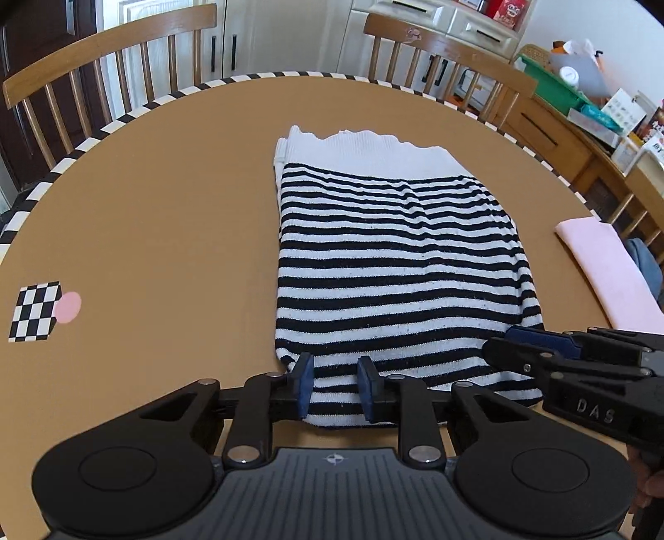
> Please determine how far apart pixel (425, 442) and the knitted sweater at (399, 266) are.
0.161 m.
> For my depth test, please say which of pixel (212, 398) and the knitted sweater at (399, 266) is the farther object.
The knitted sweater at (399, 266).
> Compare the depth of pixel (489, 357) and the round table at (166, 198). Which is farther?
The round table at (166, 198).
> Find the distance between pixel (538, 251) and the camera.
0.294 m.
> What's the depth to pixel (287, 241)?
0.210 m.
